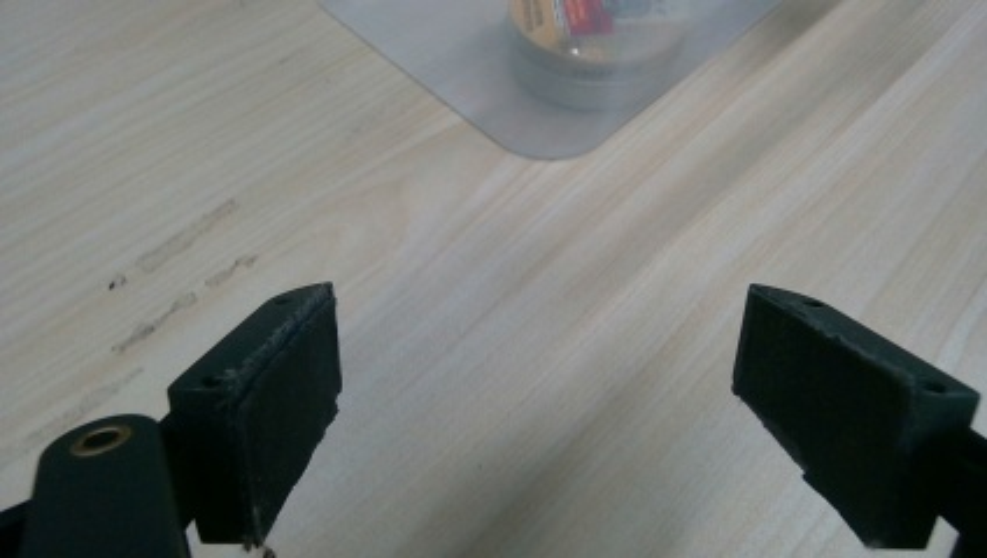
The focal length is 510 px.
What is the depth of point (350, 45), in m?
0.228
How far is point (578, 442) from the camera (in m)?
0.144
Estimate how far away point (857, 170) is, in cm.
18.8
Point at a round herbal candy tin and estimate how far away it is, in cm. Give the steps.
Position in the image: (594, 49)
Edges: (513, 54), (676, 54)
Apparent size = 676 − 513 = 163 px
True size ≈ 7.1 cm
Depth = focal length × true size / apparent size = 510 × 7.1 / 163 = 22.2 cm
